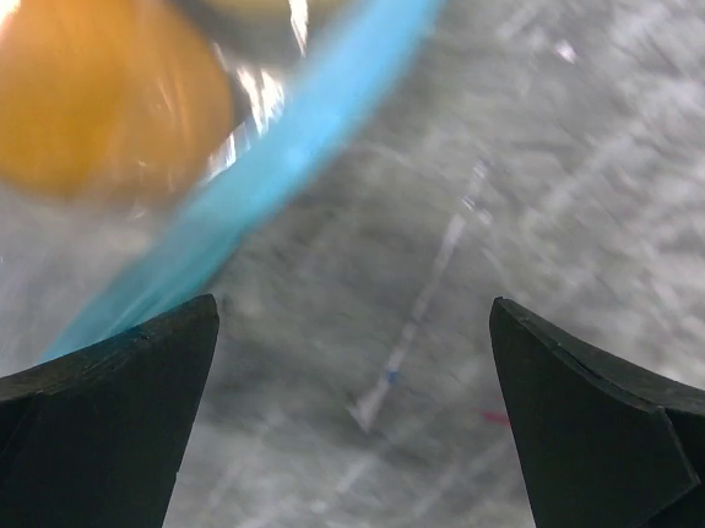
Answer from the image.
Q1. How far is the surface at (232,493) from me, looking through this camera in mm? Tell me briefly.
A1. It's 177 millimetres away.

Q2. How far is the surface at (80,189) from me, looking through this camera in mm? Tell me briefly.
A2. It's 156 millimetres away.

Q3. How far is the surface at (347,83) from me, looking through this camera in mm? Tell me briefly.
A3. It's 154 millimetres away.

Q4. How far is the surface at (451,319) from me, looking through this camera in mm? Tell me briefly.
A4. It's 169 millimetres away.

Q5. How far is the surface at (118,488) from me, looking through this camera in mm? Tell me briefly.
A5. It's 96 millimetres away.

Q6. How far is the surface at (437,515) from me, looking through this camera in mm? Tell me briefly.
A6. It's 182 millimetres away.

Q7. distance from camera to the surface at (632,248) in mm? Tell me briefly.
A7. Approximately 168 millimetres.

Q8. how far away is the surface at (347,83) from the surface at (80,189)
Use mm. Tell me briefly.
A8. Estimated: 92 millimetres.

